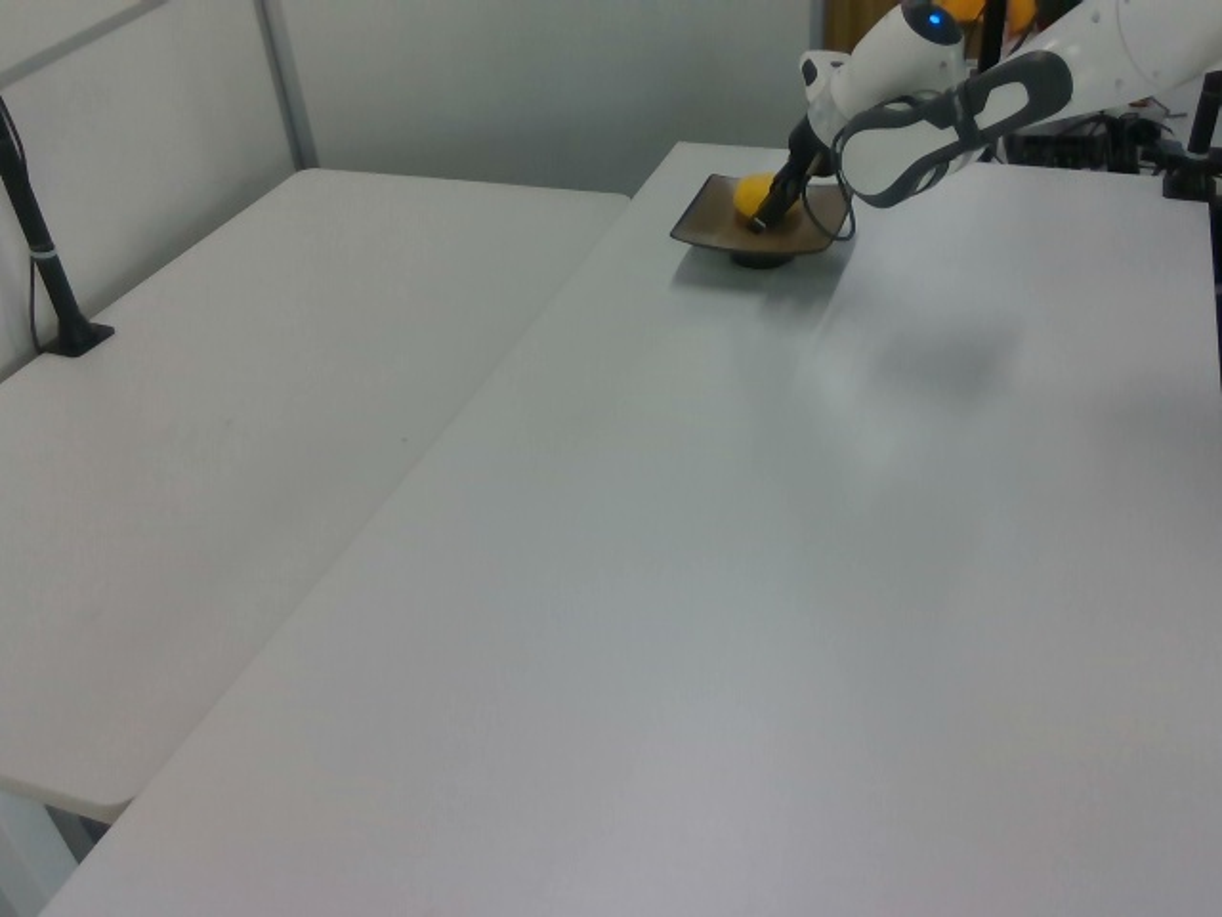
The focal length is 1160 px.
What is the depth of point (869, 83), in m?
1.254
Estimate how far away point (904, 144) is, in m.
1.167
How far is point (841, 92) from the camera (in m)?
1.292
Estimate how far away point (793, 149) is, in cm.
138.7
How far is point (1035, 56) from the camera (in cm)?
106.2
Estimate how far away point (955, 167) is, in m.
1.241
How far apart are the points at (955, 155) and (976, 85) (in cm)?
7.1
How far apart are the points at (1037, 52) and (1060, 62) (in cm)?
2.3
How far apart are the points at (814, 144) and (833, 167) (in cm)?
4.1
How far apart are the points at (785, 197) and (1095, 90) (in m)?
0.409
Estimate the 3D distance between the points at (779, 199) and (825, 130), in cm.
10.4
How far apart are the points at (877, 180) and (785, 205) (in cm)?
21.3
